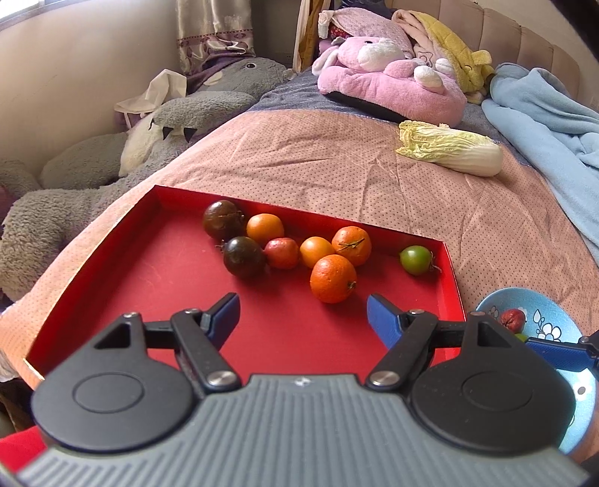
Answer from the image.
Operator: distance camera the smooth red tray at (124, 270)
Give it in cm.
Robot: 22.9 centimetres.
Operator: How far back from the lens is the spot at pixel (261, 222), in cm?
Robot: 26.4 centimetres.
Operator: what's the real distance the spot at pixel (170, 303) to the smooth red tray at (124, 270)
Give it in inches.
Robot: 2.6 inches.
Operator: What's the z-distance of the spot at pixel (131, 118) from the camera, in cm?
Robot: 97.5 centimetres.
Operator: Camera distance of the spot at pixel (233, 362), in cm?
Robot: 18.9 centimetres.
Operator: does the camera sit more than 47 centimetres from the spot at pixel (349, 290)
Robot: No.
